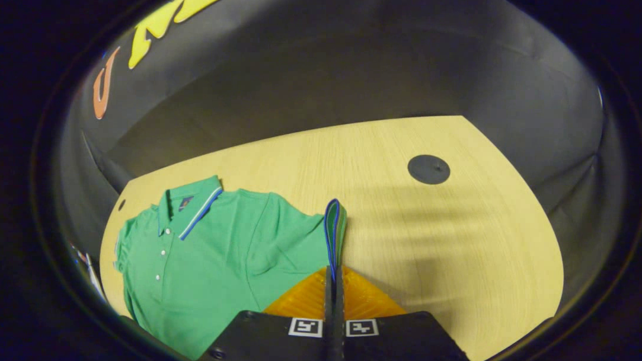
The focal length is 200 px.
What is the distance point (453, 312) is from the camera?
8.3 cm

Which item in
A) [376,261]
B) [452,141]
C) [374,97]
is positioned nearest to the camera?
[376,261]

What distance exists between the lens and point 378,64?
215 mm

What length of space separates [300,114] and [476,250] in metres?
0.325

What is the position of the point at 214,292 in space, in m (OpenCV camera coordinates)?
(-0.110, 0.125, 0.137)

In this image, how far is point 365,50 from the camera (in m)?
0.195

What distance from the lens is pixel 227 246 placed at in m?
0.184

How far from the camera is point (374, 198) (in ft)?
0.624

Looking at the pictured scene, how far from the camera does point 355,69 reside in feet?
0.738

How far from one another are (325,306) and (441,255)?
0.109 meters

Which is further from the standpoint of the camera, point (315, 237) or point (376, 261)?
point (315, 237)

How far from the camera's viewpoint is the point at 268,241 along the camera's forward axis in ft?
0.601

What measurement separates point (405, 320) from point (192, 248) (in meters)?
0.235

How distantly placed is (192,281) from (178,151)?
0.371 m

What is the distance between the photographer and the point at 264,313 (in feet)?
0.205

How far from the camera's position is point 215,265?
16.1 centimetres

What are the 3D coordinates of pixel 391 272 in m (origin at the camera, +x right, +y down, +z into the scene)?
(0.055, 0.084, 0.128)

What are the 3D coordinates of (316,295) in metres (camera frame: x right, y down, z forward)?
(-0.004, 0.076, 0.093)

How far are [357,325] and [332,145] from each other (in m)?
0.265

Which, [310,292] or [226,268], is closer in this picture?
[310,292]

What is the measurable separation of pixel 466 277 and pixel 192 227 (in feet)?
1.045

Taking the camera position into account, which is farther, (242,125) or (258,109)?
(242,125)

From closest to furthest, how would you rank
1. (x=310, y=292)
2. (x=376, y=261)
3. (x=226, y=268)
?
(x=310, y=292), (x=376, y=261), (x=226, y=268)
